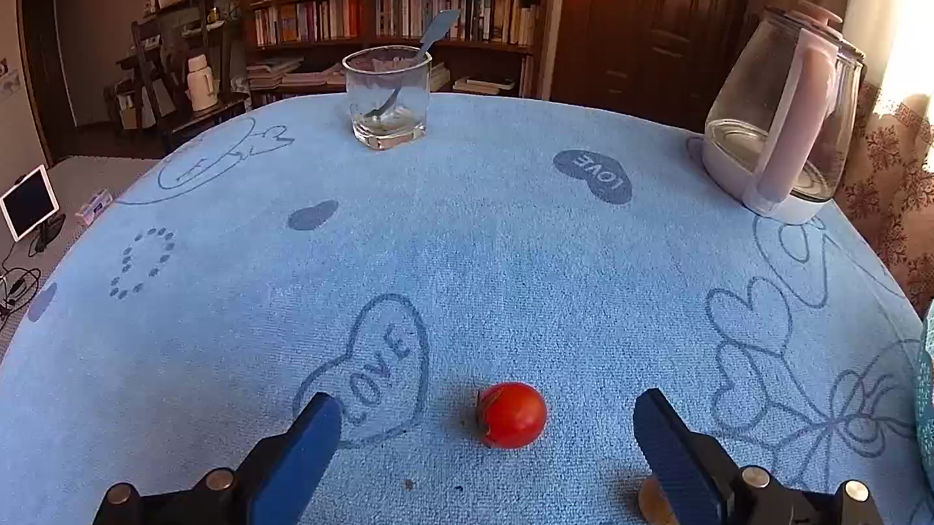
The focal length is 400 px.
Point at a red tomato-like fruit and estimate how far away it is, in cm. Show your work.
Position in the image: (512, 415)
Endpoints: (475, 415), (548, 415)
Apparent span = 548 − 475 = 73 px
Actual span ≈ 2.8 cm
Depth = focal length × actual span ÷ apparent span = 400 × 2.8 ÷ 73 = 15.3 cm
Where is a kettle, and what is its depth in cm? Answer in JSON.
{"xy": [779, 127], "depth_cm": 22.3}
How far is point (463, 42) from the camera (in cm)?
153.5
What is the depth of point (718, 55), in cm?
141.5
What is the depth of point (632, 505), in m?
0.135
